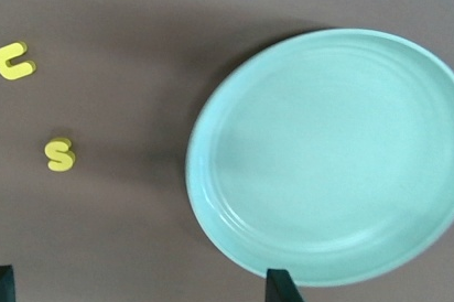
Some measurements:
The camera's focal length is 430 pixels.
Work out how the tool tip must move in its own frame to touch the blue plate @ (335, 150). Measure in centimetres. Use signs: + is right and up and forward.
(+13.2, +2.3, +15.2)
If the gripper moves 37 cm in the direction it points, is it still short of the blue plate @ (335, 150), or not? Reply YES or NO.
NO
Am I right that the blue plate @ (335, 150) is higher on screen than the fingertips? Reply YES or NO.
YES
